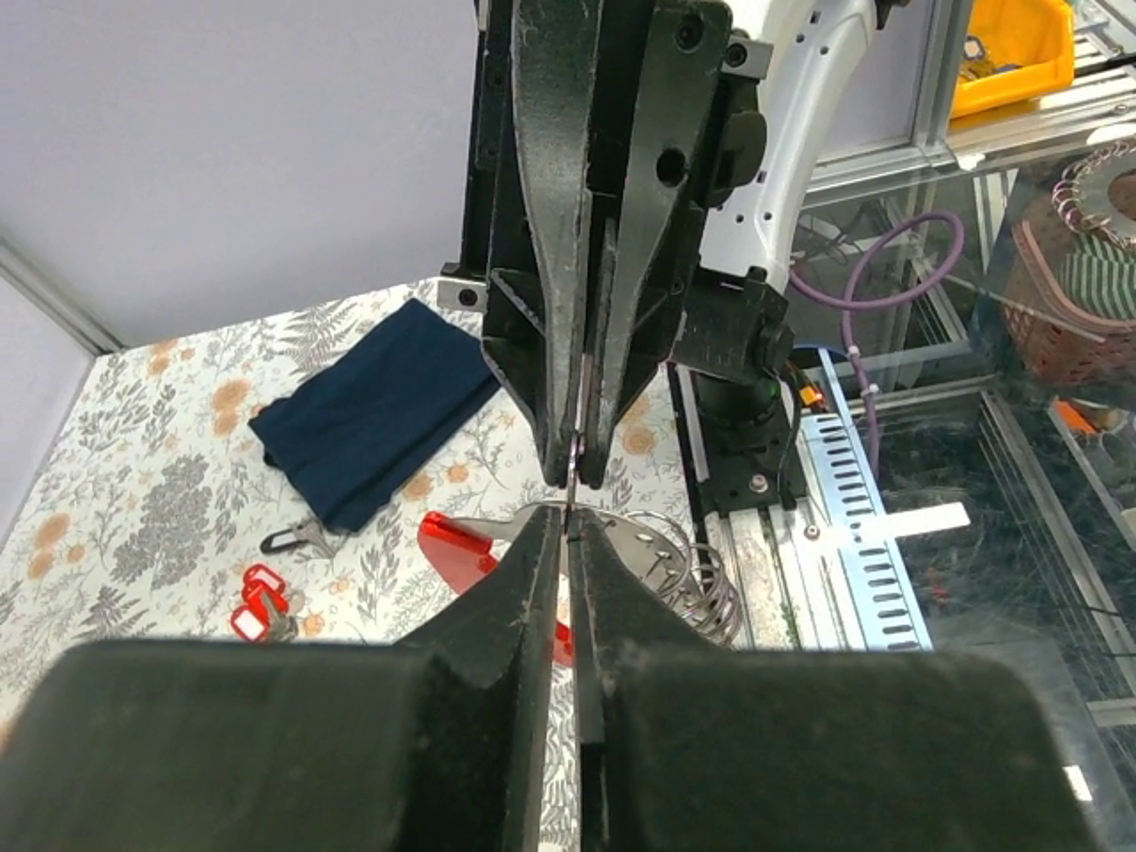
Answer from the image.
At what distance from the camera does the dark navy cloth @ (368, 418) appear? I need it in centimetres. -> 65.2
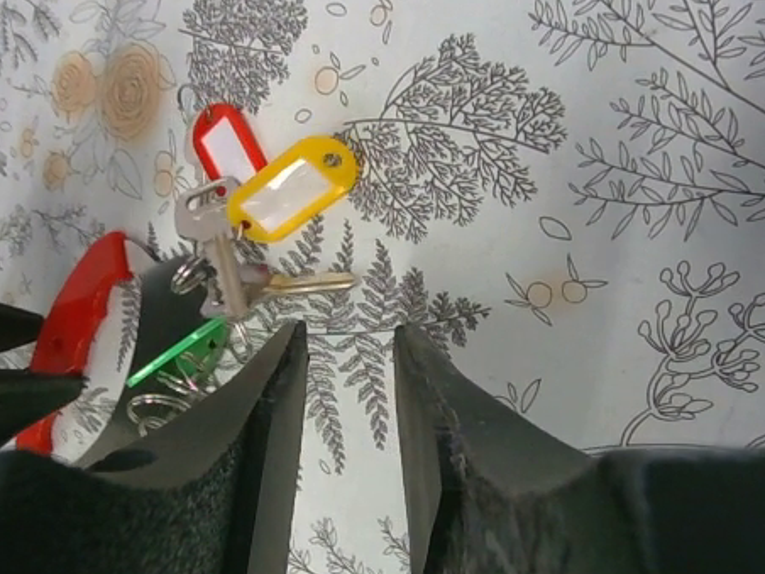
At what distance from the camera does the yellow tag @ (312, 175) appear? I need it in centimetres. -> 20.1
